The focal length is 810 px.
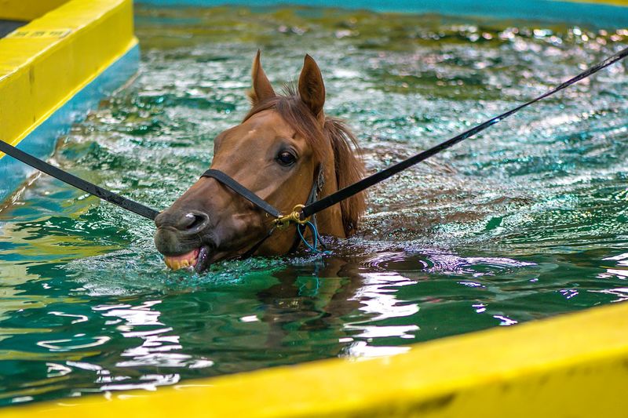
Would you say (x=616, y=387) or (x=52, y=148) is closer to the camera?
(x=616, y=387)

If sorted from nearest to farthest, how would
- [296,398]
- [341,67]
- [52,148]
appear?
1. [296,398]
2. [52,148]
3. [341,67]

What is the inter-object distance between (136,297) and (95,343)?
449mm

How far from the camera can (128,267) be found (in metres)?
3.55

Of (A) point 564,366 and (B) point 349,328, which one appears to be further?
(B) point 349,328

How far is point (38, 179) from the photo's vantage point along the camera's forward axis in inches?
207

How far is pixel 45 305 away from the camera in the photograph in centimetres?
314

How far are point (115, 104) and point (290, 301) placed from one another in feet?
14.9

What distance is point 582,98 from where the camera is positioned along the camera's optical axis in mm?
7371

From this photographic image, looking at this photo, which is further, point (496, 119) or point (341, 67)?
point (341, 67)

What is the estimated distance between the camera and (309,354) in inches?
104

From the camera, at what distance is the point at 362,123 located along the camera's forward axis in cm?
690

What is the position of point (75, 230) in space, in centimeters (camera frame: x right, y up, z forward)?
(-125, -12, 427)

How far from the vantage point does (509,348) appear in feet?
6.04

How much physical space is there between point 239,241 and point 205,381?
966 millimetres

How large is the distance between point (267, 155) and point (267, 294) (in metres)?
0.56

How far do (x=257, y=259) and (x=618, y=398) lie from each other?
1.78 m

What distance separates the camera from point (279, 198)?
10.9 ft

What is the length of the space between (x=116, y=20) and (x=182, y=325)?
5.86m

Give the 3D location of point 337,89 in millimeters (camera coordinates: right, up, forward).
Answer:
(220, 1141, 7719)

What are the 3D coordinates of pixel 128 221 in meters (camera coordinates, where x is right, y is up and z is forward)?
(-1.01, -0.07, 4.43)

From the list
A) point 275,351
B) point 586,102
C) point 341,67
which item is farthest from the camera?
point 341,67

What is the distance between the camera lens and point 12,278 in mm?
3467
